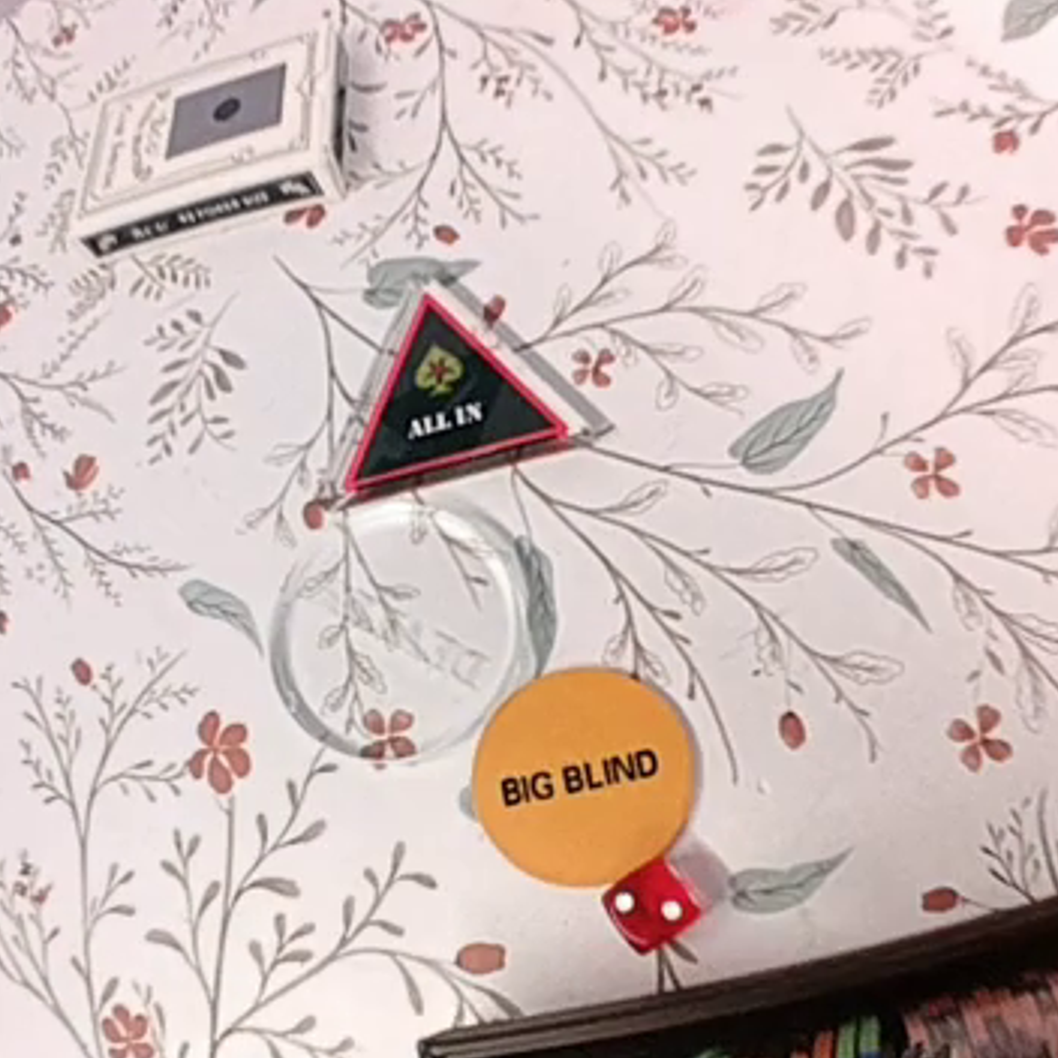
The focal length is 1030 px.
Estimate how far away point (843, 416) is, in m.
0.235
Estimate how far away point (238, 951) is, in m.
0.228
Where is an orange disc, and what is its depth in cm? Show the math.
Pixel: (587, 758)
Edges: (473, 778), (695, 778)
Span in the image = 695 - 473 = 222 px
Actual span ≈ 4.9 cm
Distance from the camera = focal length * actual span / span in the image = 1030 * 4.9 / 222 = 22.7 cm
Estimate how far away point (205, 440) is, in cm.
27.0
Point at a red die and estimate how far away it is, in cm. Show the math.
Pixel: (653, 906)
Edges: (620, 927), (688, 882)
Span in the image = sqrt((688 - 620)^2 + (927 - 882)^2) = 82 px
Actual span ≈ 1.7 cm
Distance from the camera = focal length * actual span / span in the image = 1030 * 1.7 / 82 = 21.4 cm
